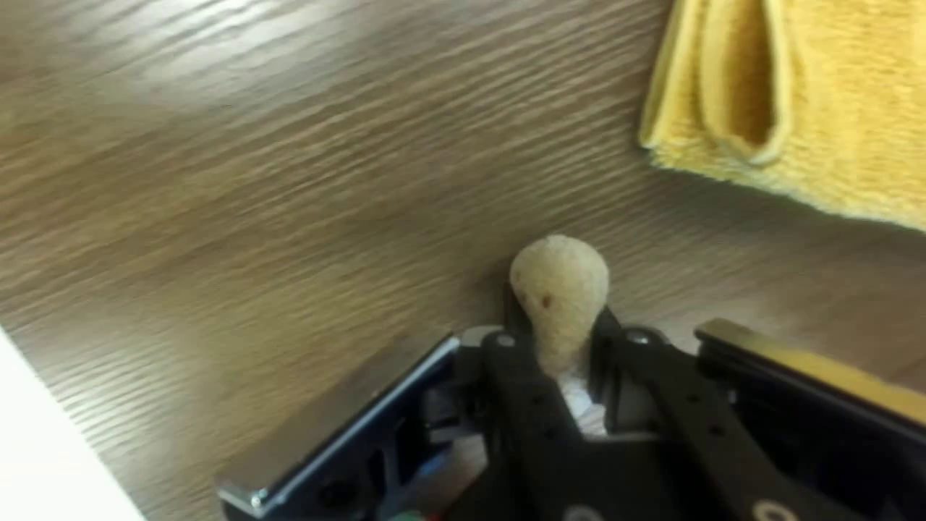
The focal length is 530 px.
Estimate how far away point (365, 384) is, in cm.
11.0
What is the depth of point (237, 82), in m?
0.154
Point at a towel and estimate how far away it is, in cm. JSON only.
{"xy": [833, 94], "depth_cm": 15.3}
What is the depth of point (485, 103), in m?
0.164
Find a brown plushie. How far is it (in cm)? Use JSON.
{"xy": [560, 278], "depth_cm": 14.5}
